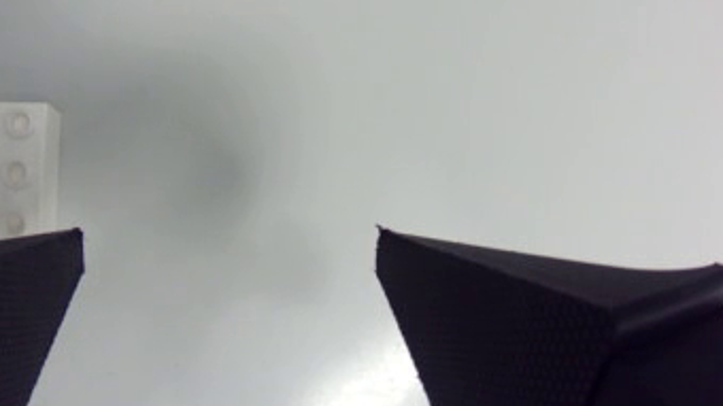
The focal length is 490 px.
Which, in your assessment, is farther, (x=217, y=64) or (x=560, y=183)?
(x=560, y=183)

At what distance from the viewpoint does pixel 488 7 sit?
0.661ft

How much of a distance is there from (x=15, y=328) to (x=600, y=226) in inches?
9.25

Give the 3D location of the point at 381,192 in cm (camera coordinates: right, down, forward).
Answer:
(0.8, -0.4, 18.2)

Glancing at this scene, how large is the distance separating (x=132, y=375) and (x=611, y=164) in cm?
23.1

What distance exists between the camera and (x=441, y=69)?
19.2 centimetres

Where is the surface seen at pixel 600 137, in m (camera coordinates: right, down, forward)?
(0.122, -0.027, 0.222)

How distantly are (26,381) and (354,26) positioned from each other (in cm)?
16.1

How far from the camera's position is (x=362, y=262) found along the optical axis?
0.588 feet

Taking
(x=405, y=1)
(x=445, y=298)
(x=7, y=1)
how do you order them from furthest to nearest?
(x=405, y=1) > (x=7, y=1) > (x=445, y=298)

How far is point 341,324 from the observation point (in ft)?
0.579

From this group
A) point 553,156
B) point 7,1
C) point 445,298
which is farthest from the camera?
point 553,156

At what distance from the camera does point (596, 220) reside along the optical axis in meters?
0.220

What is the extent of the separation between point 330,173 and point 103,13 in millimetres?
103

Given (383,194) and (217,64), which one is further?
(383,194)

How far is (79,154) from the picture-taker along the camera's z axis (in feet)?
0.478

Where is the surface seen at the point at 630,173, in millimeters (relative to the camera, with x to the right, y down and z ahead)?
(145, -9, 230)

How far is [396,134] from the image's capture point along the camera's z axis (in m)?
0.184

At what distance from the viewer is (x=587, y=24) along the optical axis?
22.4cm

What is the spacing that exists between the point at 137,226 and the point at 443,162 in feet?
0.384

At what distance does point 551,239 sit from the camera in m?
0.209

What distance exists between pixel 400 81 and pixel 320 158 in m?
0.045

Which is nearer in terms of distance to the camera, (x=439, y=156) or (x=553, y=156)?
(x=439, y=156)
